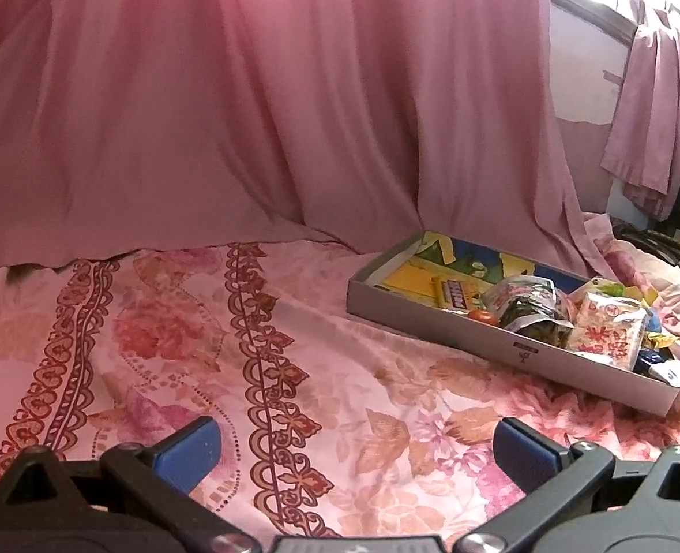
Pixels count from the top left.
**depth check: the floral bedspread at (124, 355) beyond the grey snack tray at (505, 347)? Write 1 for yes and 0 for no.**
0

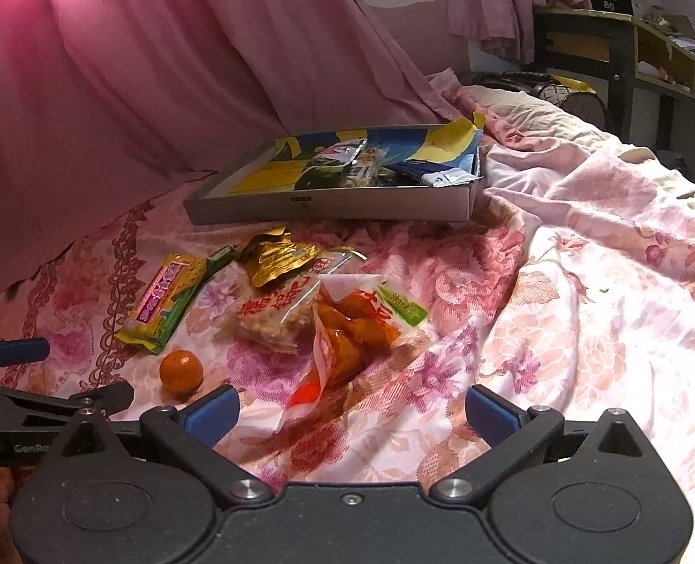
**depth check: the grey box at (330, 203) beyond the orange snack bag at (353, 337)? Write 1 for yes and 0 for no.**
1

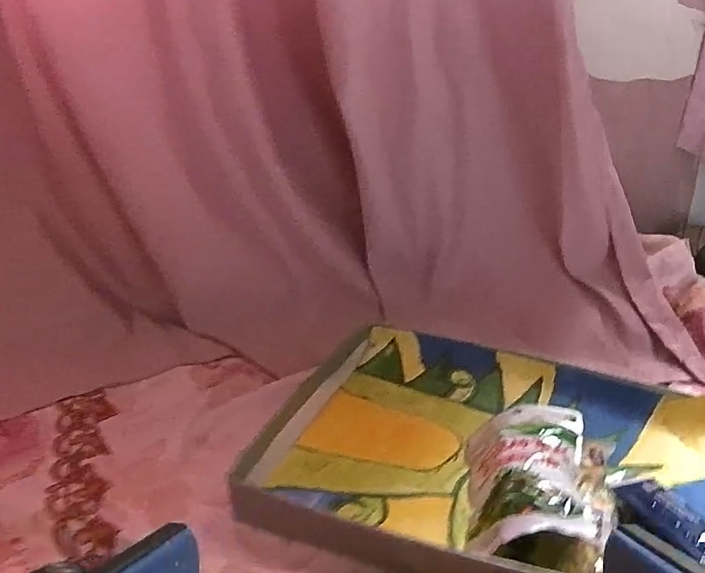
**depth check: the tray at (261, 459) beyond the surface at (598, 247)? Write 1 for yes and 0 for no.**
0

